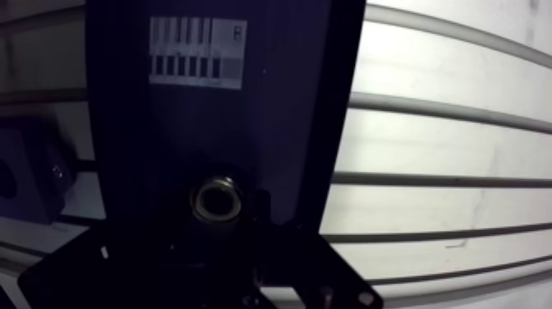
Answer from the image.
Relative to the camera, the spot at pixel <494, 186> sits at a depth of 7.9 in.
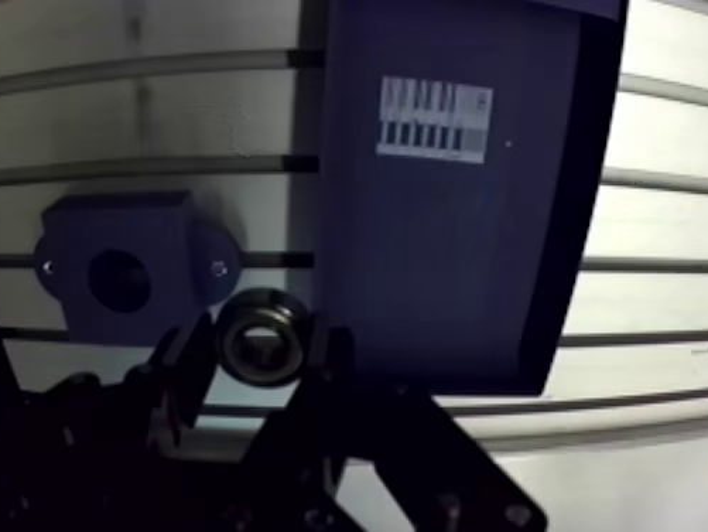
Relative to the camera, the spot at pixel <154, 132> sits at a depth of 9.5 in.
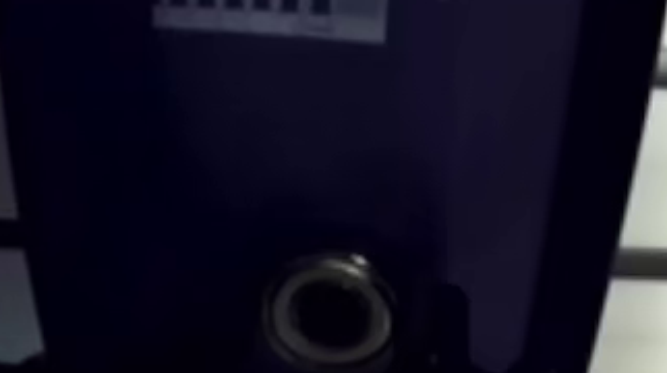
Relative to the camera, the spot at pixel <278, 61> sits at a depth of 6.5 in.
